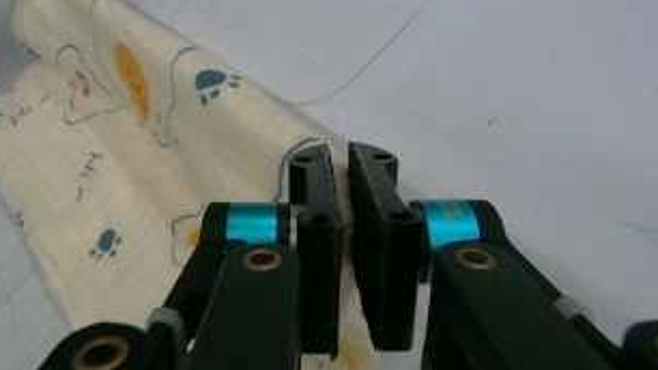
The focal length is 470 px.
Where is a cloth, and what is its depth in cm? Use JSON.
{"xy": [130, 134], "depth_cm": 23.9}
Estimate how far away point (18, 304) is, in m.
0.21
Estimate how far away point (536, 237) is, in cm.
14.1
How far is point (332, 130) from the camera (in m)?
0.19
